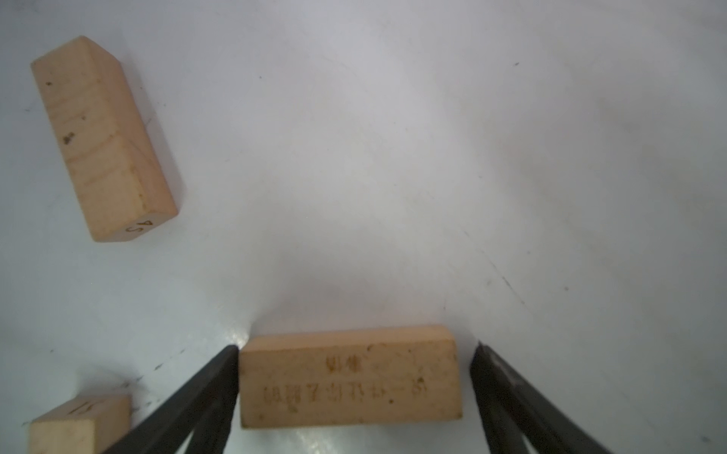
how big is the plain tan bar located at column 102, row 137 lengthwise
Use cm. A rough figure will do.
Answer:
about 8 cm
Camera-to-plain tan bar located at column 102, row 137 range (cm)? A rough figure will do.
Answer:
about 10 cm
